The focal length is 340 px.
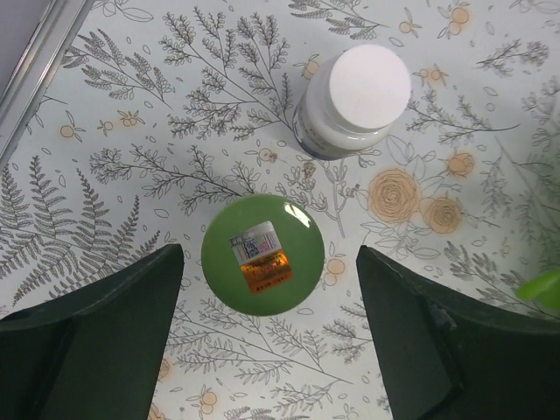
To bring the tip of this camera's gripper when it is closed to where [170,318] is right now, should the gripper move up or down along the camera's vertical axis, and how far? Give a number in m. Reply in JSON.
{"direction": "down", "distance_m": 0.024}

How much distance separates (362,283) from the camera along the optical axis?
0.476 ft

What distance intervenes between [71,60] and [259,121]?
0.133 m

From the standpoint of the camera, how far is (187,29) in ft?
0.768

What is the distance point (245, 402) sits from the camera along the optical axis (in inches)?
9.69

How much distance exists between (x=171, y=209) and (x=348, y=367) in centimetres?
17.1

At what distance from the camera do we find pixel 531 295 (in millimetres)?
177

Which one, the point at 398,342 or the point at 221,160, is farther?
the point at 221,160

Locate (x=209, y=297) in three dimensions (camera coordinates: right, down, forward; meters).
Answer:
(-0.045, 0.060, 0.242)

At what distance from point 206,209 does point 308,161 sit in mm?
79

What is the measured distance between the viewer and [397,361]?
104 millimetres

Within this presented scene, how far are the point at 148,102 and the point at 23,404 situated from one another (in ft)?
0.685

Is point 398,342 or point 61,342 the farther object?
point 398,342

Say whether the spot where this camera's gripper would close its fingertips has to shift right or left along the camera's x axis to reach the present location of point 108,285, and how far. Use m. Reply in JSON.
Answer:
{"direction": "left", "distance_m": 0.045}

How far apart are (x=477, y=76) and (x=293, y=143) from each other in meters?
0.145

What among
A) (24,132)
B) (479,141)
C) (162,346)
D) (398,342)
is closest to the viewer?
(398,342)

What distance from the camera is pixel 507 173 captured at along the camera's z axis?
25.3 cm

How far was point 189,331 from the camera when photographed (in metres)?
0.241

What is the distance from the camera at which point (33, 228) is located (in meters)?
0.232

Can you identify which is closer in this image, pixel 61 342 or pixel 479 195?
pixel 61 342

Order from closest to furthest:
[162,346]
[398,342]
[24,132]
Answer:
1. [398,342]
2. [162,346]
3. [24,132]

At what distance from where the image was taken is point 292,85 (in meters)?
0.240

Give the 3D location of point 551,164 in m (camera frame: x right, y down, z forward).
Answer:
(0.210, -0.036, 0.255)

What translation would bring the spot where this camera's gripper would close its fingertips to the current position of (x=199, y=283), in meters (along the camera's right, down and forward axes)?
(-0.050, 0.032, 0.091)

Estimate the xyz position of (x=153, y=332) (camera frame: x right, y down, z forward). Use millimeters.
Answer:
(-41, 41, 117)

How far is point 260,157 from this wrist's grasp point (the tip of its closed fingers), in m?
0.107

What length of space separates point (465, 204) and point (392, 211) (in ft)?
0.183
